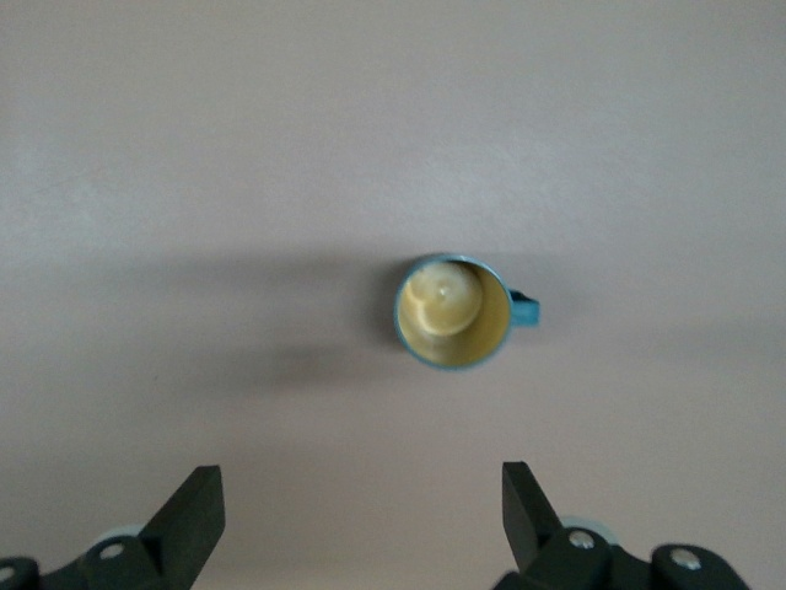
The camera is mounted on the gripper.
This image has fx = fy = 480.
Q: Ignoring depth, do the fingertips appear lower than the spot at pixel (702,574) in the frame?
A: No
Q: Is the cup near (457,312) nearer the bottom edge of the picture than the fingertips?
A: No
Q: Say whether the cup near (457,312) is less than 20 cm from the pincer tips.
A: No
